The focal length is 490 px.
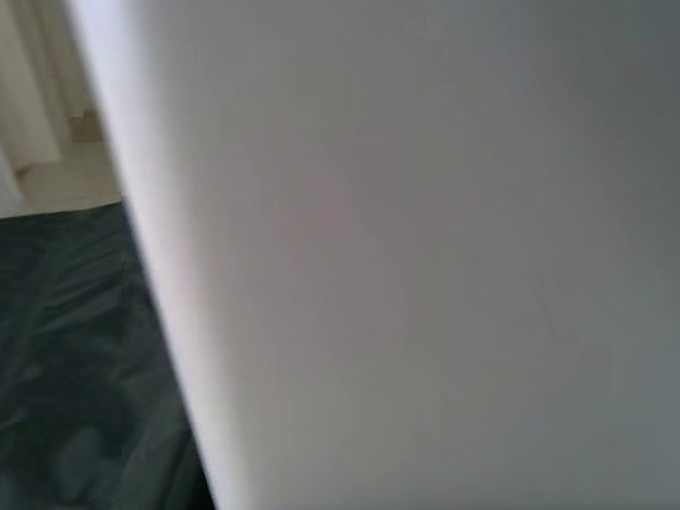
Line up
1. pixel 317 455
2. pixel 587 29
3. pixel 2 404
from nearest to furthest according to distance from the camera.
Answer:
pixel 587 29 < pixel 317 455 < pixel 2 404

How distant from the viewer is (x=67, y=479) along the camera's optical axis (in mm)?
232

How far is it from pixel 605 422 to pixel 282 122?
43 millimetres

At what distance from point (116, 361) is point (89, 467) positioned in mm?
77

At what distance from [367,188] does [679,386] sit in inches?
1.34

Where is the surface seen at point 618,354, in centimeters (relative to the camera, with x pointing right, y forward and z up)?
(2.8, 4.7, -1.0)

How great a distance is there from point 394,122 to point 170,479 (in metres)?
0.06

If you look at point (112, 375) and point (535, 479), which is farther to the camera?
point (112, 375)

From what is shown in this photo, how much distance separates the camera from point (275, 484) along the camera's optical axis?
6.4 centimetres

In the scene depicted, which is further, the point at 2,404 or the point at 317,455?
the point at 2,404

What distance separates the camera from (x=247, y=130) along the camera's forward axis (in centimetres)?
4.5

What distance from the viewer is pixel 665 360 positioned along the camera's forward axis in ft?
0.15

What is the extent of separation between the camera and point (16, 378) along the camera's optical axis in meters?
0.30

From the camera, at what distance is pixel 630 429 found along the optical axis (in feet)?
0.15

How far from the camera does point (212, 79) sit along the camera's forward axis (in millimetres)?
44

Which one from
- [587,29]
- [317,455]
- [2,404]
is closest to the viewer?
[587,29]

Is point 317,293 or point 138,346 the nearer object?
point 317,293

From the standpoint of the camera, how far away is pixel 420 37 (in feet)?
0.14

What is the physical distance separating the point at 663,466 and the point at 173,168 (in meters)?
0.06

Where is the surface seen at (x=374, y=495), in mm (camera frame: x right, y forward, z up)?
(4, 62, -31)

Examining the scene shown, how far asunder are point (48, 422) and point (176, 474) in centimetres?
24.6

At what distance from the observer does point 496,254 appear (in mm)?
49

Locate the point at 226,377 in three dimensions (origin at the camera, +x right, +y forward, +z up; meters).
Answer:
(-0.014, 0.059, -0.015)
